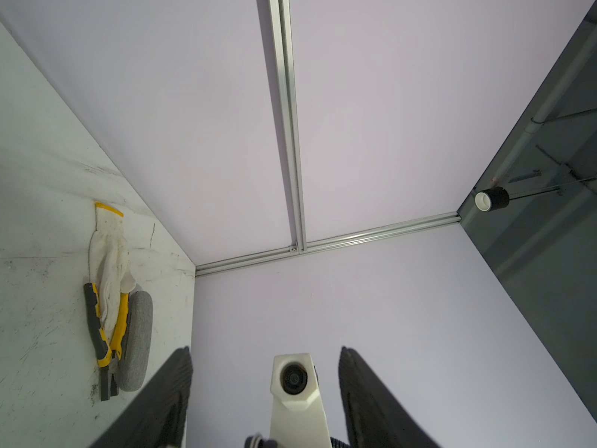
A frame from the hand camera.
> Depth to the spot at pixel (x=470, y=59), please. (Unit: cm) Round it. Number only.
52
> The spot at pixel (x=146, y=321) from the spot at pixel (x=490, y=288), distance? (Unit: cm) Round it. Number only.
95
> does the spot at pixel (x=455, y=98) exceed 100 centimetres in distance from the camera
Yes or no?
No
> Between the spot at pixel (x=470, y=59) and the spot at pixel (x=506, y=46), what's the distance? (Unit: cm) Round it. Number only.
6
